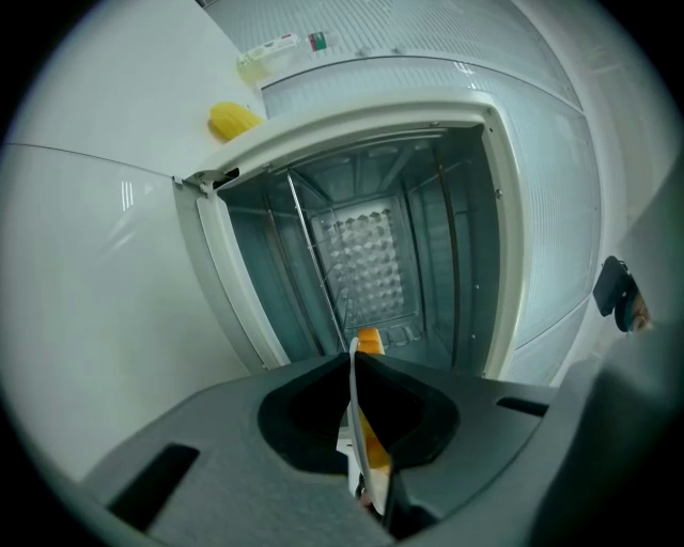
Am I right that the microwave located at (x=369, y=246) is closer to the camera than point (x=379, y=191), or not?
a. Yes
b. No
b. No

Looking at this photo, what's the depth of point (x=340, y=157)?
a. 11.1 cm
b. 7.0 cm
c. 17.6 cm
a. 11.1 cm

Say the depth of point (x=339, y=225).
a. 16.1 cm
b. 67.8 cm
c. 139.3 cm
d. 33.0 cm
d. 33.0 cm

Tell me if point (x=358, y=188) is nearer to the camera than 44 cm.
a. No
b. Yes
b. Yes

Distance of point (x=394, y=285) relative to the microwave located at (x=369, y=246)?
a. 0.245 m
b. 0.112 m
b. 0.112 m

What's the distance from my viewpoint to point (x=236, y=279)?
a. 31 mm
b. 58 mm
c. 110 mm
c. 110 mm

